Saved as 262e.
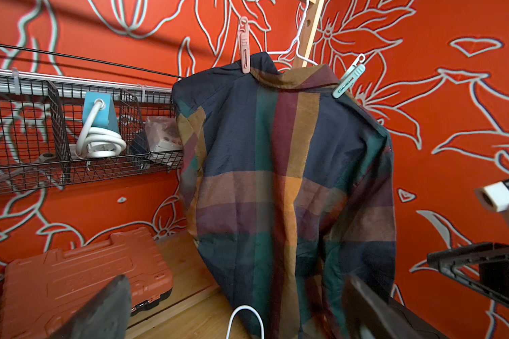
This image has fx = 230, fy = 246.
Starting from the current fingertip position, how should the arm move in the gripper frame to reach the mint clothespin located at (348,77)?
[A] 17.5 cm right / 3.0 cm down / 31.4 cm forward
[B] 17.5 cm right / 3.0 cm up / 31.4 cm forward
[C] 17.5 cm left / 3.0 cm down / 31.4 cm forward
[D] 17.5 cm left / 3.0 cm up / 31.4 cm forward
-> B
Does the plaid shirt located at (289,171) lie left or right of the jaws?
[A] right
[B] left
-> A
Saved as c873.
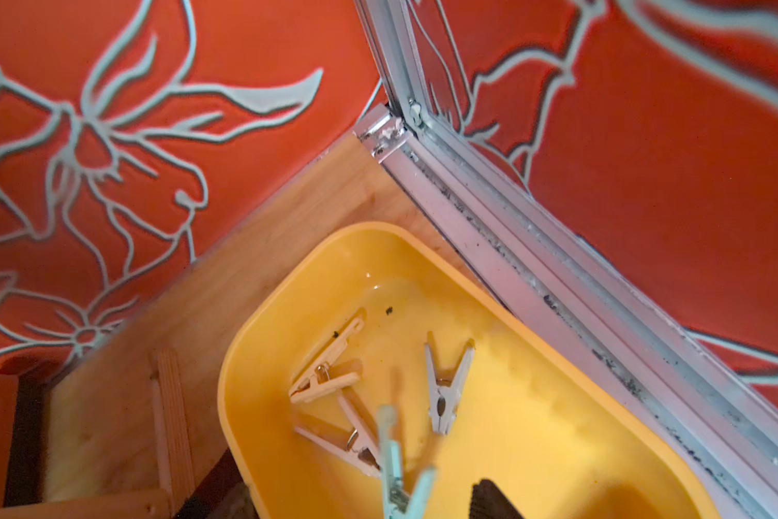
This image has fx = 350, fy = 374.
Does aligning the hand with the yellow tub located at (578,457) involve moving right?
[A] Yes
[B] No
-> A
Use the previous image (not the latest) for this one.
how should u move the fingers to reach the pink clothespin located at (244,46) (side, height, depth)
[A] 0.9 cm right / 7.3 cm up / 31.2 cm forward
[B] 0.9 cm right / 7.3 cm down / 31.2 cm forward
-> A
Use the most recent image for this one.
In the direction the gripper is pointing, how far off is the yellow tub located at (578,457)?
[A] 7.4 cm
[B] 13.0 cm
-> A
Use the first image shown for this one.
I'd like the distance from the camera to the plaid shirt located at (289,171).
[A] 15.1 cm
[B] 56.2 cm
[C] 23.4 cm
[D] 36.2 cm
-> D
